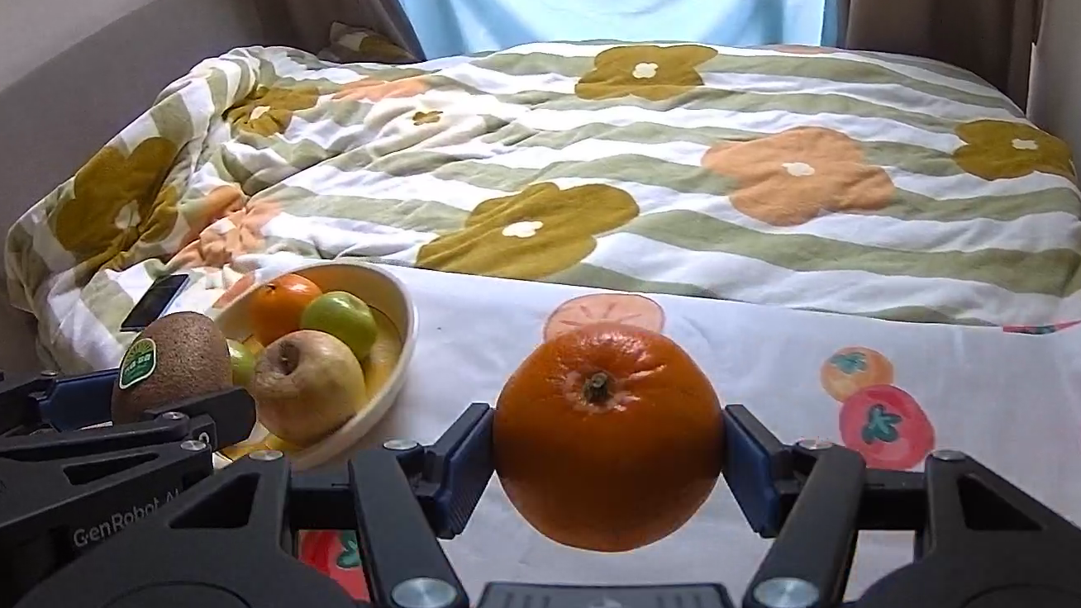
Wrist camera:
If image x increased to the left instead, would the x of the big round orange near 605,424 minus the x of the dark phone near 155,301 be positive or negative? Negative
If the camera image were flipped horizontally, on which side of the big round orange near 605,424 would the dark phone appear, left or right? Right
